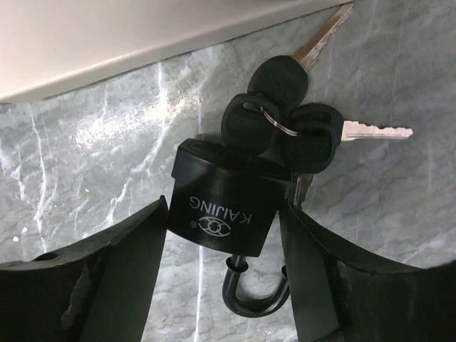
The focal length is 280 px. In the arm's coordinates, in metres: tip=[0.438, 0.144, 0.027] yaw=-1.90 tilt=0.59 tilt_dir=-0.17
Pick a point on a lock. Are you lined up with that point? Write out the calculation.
Lock: at (229, 192)
Going straight down, the gripper lands at: (223, 204)
Gap right in the picture ≈ 0.006 m
Gap up in the picture ≈ 0.015 m
Picture right, in the arm's axes = (cos(yaw), sin(yaw)) = (cos(-1.90), sin(-1.90)) = (-0.323, -0.946)
Picture up, in the arm's axes = (-sin(yaw), cos(yaw)) = (0.946, -0.323)
Move = gap right × picture right + gap up × picture up = 0.006 × (-0.323, -0.946) + 0.015 × (0.946, -0.323) = (0.012, -0.011) m
Target = tip + move = (0.438, 0.144) + (0.012, -0.011) = (0.450, 0.133) m
Distance to move = √(0.012² + (-0.011)²) = 0.016 m
Lined up (within 0.02 m)? 0.016 < 0.02, so yes
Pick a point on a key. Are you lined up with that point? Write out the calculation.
Key: at (247, 132)
Going straight down, the gripper lands at: (223, 204)
Gap right in the picture ≈ 0.013 m
Gap up in the picture ≈ 0.040 m
Picture right, in the arm's axes = (cos(yaw), sin(yaw)) = (cos(-1.90), sin(-1.90)) = (-0.323, -0.946)
Picture up, in the arm's axes = (-sin(yaw), cos(yaw)) = (0.946, -0.323)
Move = gap right × picture right + gap up × picture up = 0.013 × (-0.323, -0.946) + 0.040 × (0.946, -0.323) = (0.034, -0.025) m
Target = tip + move = (0.438, 0.144) + (0.034, -0.025) = (0.472, 0.119) m
Distance to move = √(0.034² + (-0.025)²) = 0.042 m
Lined up (within 0.02 m)? 0.042 ≥ 0.02, so no
